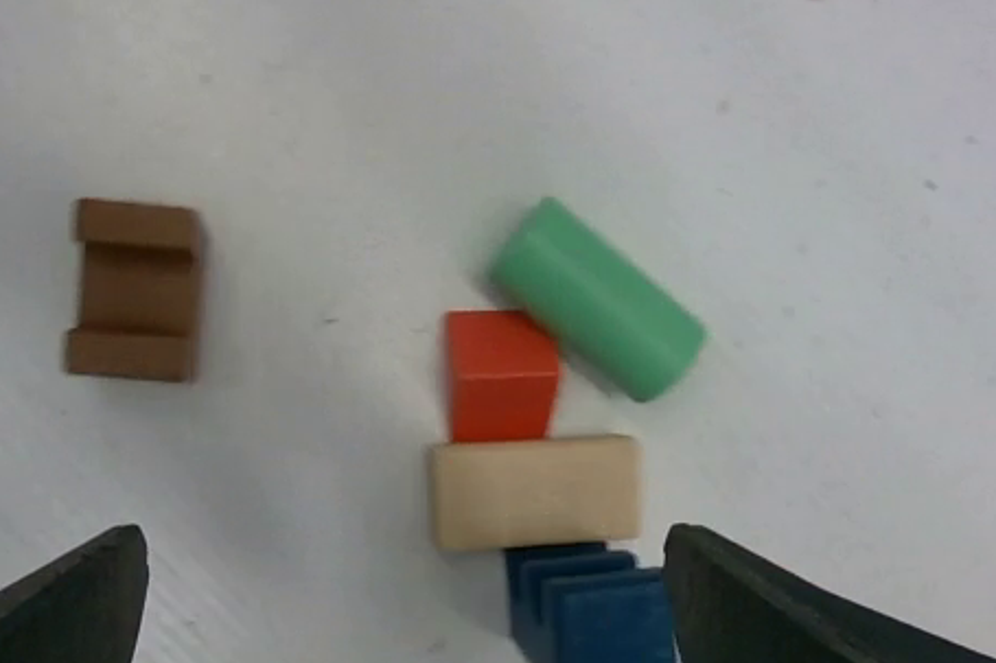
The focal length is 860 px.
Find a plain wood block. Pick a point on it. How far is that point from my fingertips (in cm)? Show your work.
Where the fingertips would meet: pixel (410, 524), depth ≈ 14.9 cm
Plain wood block: pixel (528, 493), depth ≈ 24.2 cm
Ahead = object depth - fingertip depth = 24.2 - 14.9 = 9.3 cm
Right of the fingertips ≈ 3.2 cm
Down from the fingertips ≈ 0.2 cm
Straight-line distance = sqrt(ahead^2 + right^2 + down^2) = sqrt(9.3^2 + 3.2^2 + 0.2^2) = 9.8 cm
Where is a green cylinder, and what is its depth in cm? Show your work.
Position in the image: (559, 270)
Edge pixels: (515, 233), (682, 375)
Size in pixels = sqrt((682 - 515)^2 + (375 - 233)^2) = 219 px
Physical size ≈ 5.9 cm
Distance = focal length * physical size / size in pixels = 860 * 5.9 / 219 = 23.2 cm
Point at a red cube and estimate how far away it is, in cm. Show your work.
Position in the image: (504, 364)
Edge pixels: (502, 311), (502, 438)
Size in pixels = 438 - 311 = 127 px
Physical size ≈ 3.6 cm
Distance = focal length * physical size / size in pixels = 860 * 3.6 / 127 = 24.4 cm
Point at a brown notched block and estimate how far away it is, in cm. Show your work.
Position in the image: (145, 252)
Edge pixels: (129, 378), (143, 203)
Size in pixels = sqrt((143 - 129)^2 + (378 - 203)^2) = 176 px
Physical size ≈ 4.3 cm
Distance = focal length * physical size / size in pixels = 860 * 4.3 / 176 = 21.0 cm
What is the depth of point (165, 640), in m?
0.245
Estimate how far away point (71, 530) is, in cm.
24.0
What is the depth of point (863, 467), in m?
0.264
